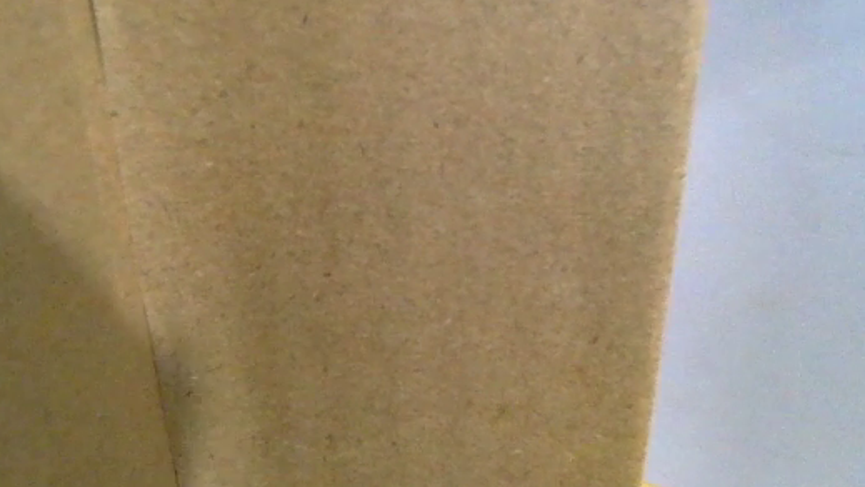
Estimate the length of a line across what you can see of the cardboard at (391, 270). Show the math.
True span: about 4.8 cm
Opposite edges: (140, 270), (667, 270)
Span in pixels = 667 - 140 = 527 px
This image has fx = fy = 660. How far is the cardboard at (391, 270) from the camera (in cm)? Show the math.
Depth = focal length * true span / span in pixels = 660 * 4.8 / 527 = 6.0 cm
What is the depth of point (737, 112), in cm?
32.3
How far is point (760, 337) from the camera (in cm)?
30.7
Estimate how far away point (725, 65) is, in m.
0.330
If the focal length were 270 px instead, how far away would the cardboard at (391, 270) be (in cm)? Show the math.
Depth = focal length * true span / span in pixels = 270 * 4.8 / 527 = 2.5 cm
